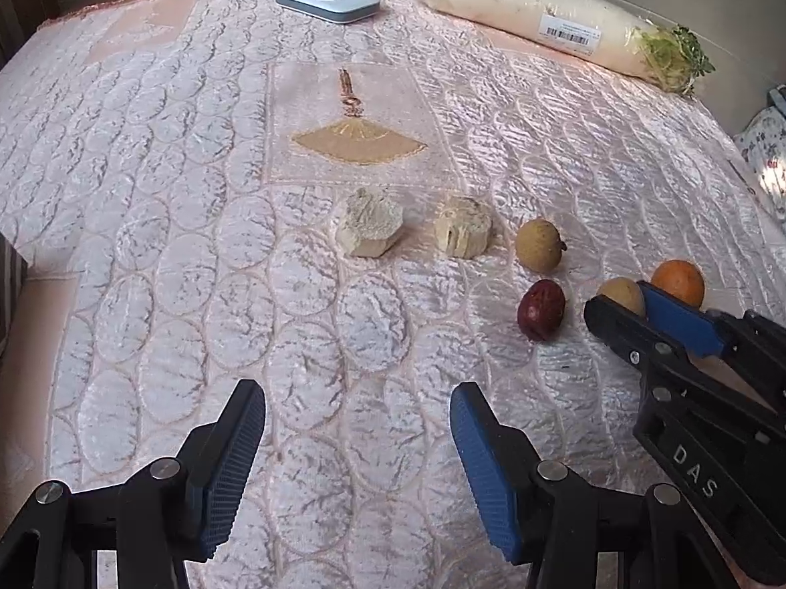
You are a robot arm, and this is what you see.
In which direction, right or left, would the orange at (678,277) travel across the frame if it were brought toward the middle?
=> left
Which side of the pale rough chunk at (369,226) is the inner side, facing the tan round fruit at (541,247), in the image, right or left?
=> right
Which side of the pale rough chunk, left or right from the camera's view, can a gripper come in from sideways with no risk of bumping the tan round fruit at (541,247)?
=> left
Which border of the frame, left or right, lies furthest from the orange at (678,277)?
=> left
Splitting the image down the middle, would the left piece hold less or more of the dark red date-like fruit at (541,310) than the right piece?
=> less
